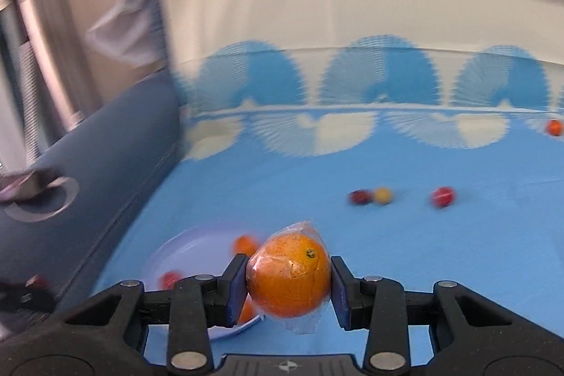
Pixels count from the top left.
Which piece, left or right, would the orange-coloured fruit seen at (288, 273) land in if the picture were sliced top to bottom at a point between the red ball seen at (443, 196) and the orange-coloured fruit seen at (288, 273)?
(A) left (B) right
(A) left
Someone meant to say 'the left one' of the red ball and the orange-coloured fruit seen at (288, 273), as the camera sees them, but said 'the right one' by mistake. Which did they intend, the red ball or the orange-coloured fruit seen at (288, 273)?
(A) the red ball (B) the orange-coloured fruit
(B) the orange-coloured fruit
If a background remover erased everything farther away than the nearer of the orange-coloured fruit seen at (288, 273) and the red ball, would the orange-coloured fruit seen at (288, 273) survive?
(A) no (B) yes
(B) yes
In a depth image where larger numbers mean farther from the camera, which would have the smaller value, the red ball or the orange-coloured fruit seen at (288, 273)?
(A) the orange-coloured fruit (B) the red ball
(A) the orange-coloured fruit
